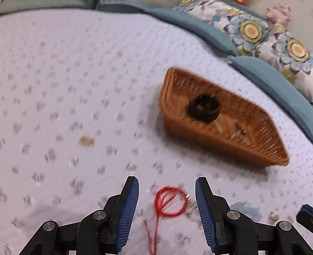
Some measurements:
Is the camera more than 54 cm away from the white flowered quilt seen at <58, 100>? no
How far away does the brown wicker basket seen at <263, 128> sit from the point where this was shot? [centimeters] Roughly is fine. It's 38 cm away.
Who's farther from the camera here, the surface at <148, 44> or the surface at <122, 166>? The surface at <148, 44>, by depth.
Please report the distance between the lens and the surface at <172, 187>. [centimeters] Roughly is fine. 22 cm, roughly.
